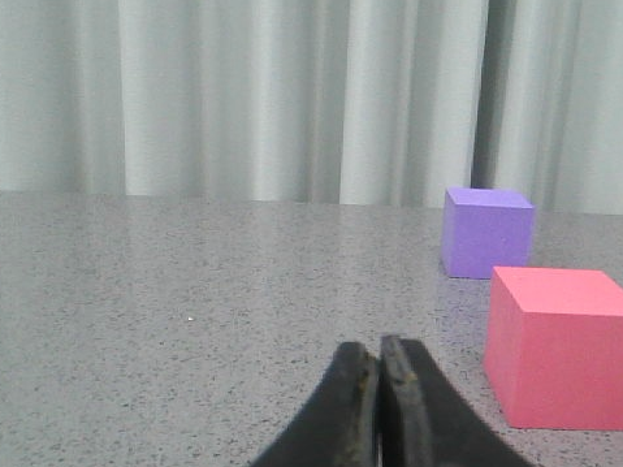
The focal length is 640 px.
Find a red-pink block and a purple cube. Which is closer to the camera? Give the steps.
Red-pink block: pixel (567, 337), depth ≈ 29.4 cm
Purple cube: pixel (487, 221), depth ≈ 49.1 cm
Depths: 29.4 < 49.1
Closer to the camera: red-pink block
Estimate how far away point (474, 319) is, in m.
0.426
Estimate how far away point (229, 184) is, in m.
0.743
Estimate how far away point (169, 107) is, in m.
0.699
